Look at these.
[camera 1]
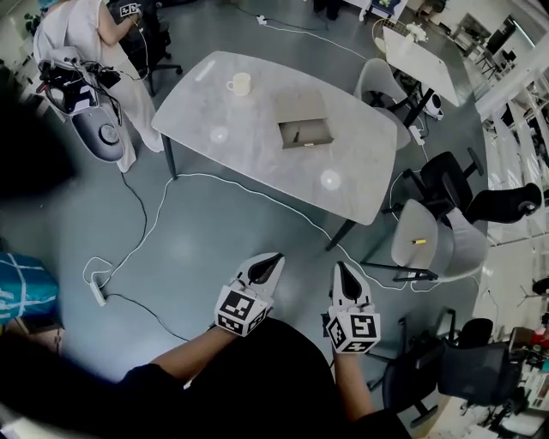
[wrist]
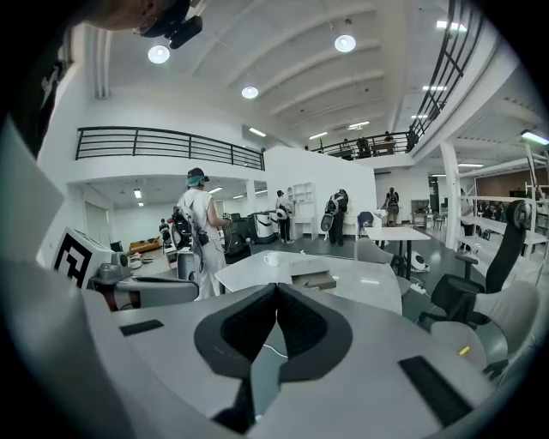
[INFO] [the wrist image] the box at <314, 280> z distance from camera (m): 0.7
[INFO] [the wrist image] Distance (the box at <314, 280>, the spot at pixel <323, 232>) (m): 3.9
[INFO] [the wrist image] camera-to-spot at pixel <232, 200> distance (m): 8.2
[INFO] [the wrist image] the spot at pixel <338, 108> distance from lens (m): 5.0
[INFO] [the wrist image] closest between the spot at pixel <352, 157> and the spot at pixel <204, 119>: spot at pixel <204, 119>
